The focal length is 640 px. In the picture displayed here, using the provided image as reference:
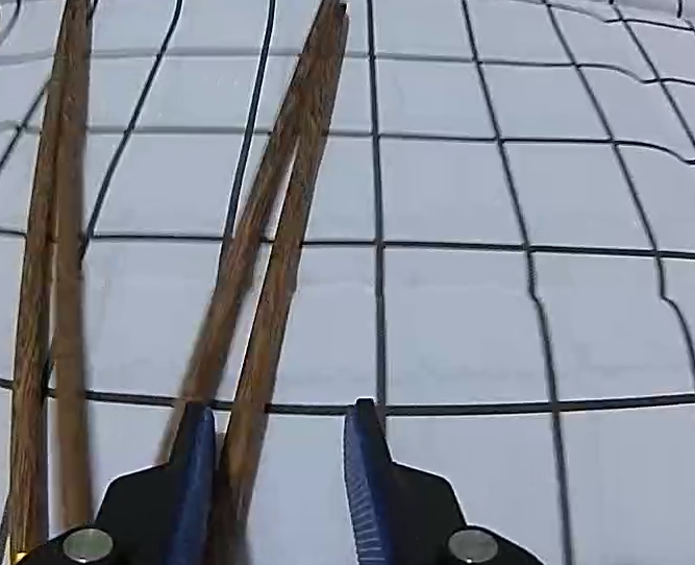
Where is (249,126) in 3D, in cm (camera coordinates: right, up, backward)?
(-3.0, 4.9, -19.7)

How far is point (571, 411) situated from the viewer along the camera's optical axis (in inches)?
5.53

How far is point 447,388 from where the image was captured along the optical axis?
144mm

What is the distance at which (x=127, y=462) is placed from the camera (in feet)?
0.424

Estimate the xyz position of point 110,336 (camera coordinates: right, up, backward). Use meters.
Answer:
(-0.057, -0.013, -0.148)

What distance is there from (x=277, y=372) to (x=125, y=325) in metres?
0.040

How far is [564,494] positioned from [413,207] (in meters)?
0.087

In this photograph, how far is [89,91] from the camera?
0.682 feet

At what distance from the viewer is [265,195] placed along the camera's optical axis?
0.178 metres

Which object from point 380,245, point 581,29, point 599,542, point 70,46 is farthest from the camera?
point 581,29

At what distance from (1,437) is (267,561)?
6.7 cm

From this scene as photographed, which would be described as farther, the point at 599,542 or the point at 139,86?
the point at 139,86

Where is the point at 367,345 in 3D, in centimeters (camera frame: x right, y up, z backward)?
(0.5, -1.5, -15.0)

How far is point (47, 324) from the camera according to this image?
0.486ft

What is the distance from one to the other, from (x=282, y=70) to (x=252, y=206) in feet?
0.225

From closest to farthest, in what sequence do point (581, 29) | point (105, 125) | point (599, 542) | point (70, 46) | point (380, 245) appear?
1. point (599, 542)
2. point (380, 245)
3. point (105, 125)
4. point (70, 46)
5. point (581, 29)

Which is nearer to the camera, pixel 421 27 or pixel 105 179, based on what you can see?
pixel 105 179

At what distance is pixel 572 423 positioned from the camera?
13.9 centimetres

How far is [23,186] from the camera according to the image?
0.579ft

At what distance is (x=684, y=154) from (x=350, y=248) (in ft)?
0.417

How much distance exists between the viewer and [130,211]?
0.173 meters

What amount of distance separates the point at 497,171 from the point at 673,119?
86 millimetres
